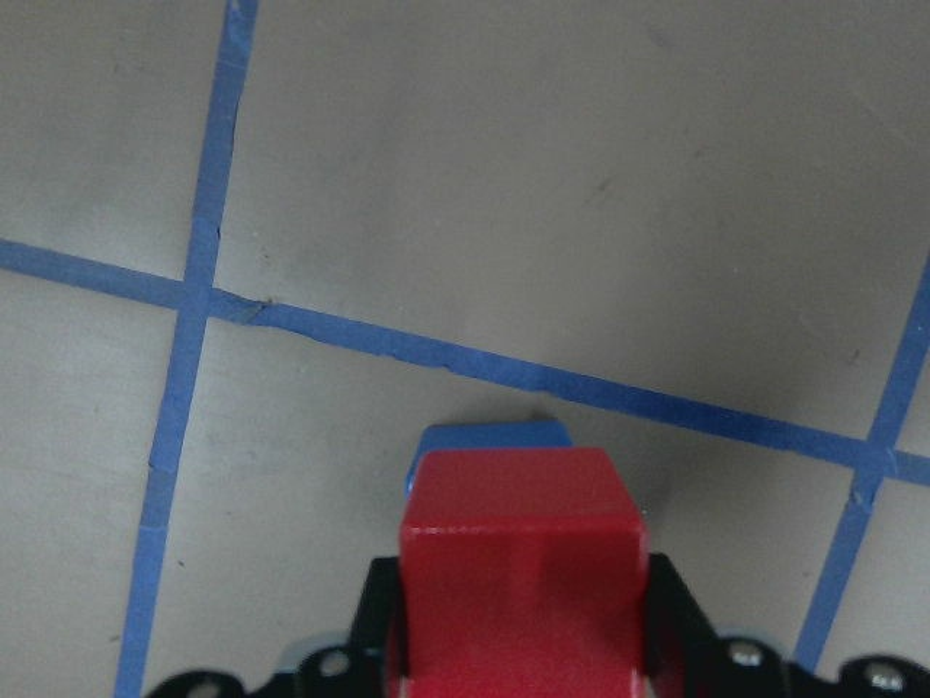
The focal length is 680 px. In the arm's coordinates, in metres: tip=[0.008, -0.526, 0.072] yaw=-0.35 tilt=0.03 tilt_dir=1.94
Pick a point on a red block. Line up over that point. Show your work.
Red block: pixel (525, 556)
Spot straight below the gripper: (517, 592)
Gap right in the picture ≈ 0.001 m
Gap up in the picture ≈ 0.017 m
Picture right, in the arm's axes = (cos(yaw), sin(yaw)) = (cos(-0.35), sin(-0.35)) = (0.939, -0.343)
Picture up, in the arm's axes = (-sin(yaw), cos(yaw)) = (0.343, 0.939)
Move = gap right × picture right + gap up × picture up = 0.001 × (0.939, -0.343) + 0.017 × (0.343, 0.939) = (0.007, 0.016) m
Target = tip + move = (0.008, -0.526) + (0.007, 0.016) = (0.015, -0.510) m
Distance to move = √(0.007² + 0.016²) = 0.017 m
Lined up to begin with (within 0.02 m)? 0.017 < 0.02, so yes
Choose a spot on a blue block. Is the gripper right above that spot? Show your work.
Blue block: pixel (509, 435)
Spot straight below the gripper: (517, 592)
Gap right in the picture ≈ 0.001 m
Gap up in the picture ≈ 0.025 m
Picture right, in the arm's axes = (cos(yaw), sin(yaw)) = (cos(-0.35), sin(-0.35)) = (0.939, -0.343)
Picture up, in the arm's axes = (-sin(yaw), cos(yaw)) = (0.343, 0.939)
Move = gap right × picture right + gap up × picture up = 0.001 × (0.939, -0.343) + 0.025 × (0.343, 0.939) = (0.010, 0.023) m
Target = tip + move = (0.008, -0.526) + (0.010, 0.023) = (0.018, -0.503) m
Distance to move = √(0.010² + 0.023²) = 0.025 m
Lined up (within 0.02 m)? 0.025 ≥ 0.02, so no
